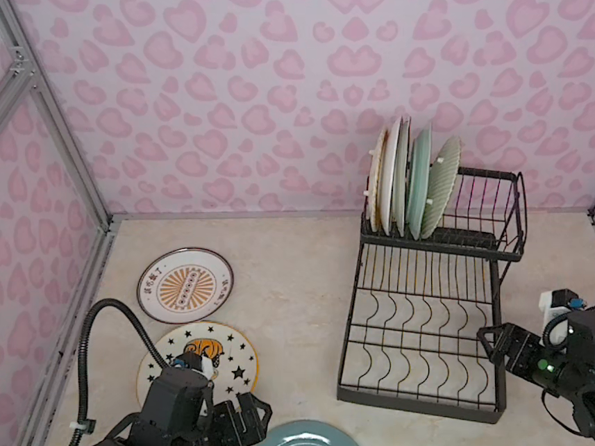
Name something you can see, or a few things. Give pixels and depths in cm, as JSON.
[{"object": "white plate orange sunburst", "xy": [178, 285], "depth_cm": 109.4}]
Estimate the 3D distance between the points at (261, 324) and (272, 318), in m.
0.026
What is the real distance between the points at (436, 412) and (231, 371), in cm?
37.7
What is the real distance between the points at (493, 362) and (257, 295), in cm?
50.7
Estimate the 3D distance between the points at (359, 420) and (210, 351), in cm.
31.1
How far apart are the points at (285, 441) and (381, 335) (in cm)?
26.6
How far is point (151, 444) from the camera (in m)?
0.573
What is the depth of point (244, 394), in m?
0.700
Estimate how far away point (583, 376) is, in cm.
67.7
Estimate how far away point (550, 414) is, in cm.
72.1
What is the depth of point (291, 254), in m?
1.148
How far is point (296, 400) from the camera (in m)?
0.939
